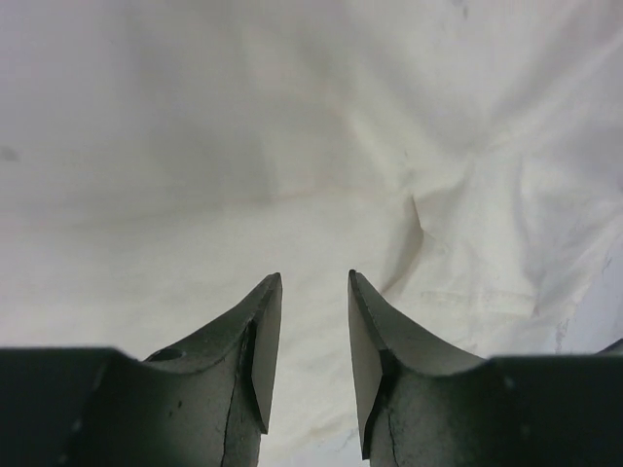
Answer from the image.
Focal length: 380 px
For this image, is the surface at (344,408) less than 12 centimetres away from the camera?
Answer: No.
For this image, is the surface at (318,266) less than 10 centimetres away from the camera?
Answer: No.
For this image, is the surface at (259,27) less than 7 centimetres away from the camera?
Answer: No.
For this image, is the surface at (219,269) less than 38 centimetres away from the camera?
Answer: Yes.
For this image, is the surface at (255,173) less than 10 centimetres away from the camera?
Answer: No.
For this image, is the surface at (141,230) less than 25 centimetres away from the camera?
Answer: Yes.
